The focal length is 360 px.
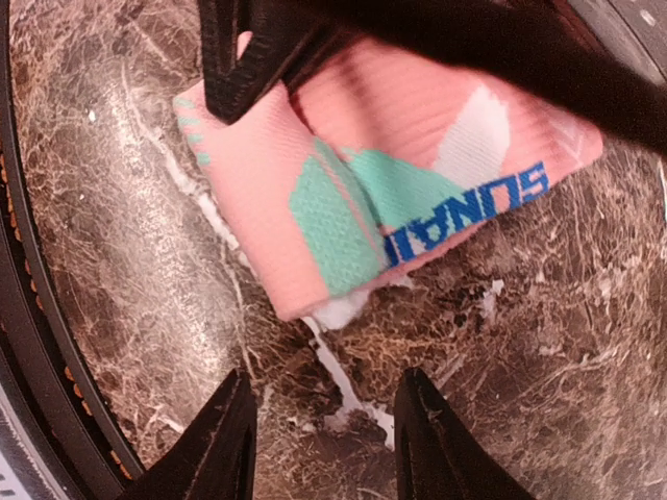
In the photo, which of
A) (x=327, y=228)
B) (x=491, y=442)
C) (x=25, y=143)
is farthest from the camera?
(x=491, y=442)

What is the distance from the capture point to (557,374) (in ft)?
0.483

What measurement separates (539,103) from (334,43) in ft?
0.258

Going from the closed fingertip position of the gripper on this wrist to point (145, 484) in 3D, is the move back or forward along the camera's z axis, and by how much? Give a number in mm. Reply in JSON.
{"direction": "back", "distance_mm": 42}

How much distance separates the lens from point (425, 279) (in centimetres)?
13.7

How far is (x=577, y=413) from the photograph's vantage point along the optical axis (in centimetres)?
15.1

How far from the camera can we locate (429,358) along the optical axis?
0.455 feet

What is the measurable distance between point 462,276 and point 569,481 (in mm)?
167

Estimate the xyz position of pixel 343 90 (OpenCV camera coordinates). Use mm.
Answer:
(7, -52, 107)

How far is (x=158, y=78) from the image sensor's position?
0.402 ft

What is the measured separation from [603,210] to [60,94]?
269 mm

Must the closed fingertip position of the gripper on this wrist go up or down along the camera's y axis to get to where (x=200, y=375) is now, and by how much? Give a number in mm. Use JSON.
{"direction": "down", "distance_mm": 19}

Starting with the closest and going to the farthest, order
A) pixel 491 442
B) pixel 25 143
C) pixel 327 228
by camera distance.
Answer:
pixel 327 228, pixel 25 143, pixel 491 442

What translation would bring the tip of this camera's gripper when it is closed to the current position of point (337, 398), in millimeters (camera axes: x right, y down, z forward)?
(5, 29, 55)

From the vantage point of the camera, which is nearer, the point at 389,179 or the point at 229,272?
the point at 389,179

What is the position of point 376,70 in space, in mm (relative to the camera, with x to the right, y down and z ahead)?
(17, -59, 105)

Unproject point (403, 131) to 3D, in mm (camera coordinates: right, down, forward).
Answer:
(25, -37, 106)

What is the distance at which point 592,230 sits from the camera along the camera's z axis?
0.146m

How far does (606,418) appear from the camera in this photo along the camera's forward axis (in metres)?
0.155

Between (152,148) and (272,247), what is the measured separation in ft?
0.238

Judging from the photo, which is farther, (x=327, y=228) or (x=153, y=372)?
(x=153, y=372)

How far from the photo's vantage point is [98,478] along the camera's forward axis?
0.125 meters

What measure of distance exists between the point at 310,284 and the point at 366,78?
0.224 feet

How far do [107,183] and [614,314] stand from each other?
0.256m

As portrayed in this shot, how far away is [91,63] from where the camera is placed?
11.8cm

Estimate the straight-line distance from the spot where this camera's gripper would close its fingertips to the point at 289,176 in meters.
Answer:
0.052

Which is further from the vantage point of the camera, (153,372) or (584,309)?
(584,309)
